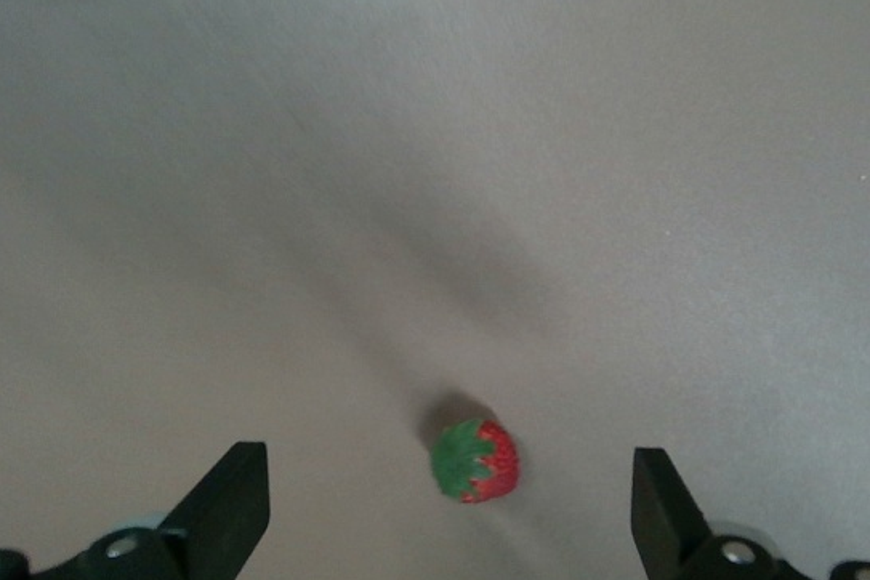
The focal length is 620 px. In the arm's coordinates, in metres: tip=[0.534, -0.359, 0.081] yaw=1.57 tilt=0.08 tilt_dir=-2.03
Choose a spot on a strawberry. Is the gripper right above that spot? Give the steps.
Strawberry: pixel (473, 452)
Spot straight below the gripper: (480, 392)
Offset right in the image ≈ -0.002 m
Offset up in the image ≈ -0.018 m
Image right, in the arm's axes = (cos(yaw), sin(yaw)) = (cos(1.57), sin(1.57)) = (0.001, 1.000)
Image up, in the arm's axes = (-sin(yaw), cos(yaw)) = (-1.000, 0.001)
Move = offset right × image right + offset up × image up = -0.002 × (0.001, 1.000) + (-0.018) × (-1.000, 0.001) = (0.018, -0.002) m
Target = tip + move = (0.534, -0.359) + (0.018, -0.002) = (0.552, -0.361) m
Length of the move = √(0.018² + (-0.002)²) = 0.018 m
Lined up (within 0.02 m)? 0.018 < 0.02, so yes
